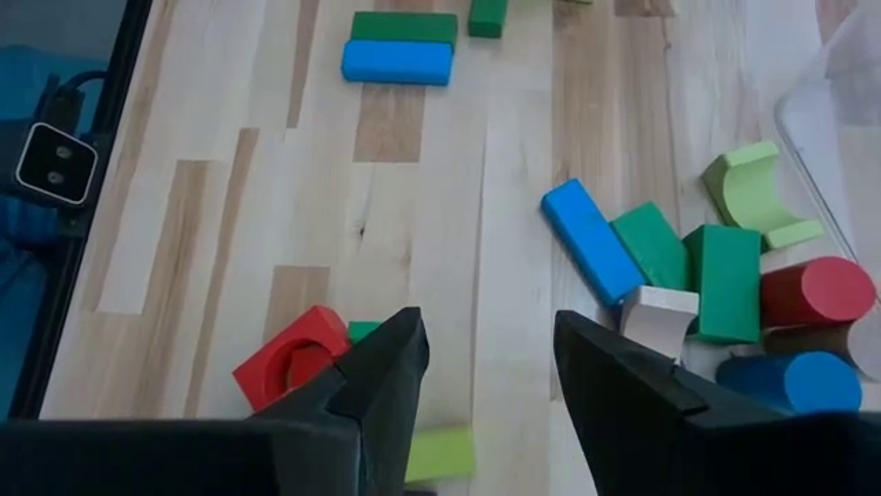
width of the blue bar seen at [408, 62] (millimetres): 28
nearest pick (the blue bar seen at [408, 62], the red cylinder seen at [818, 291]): red cylinder
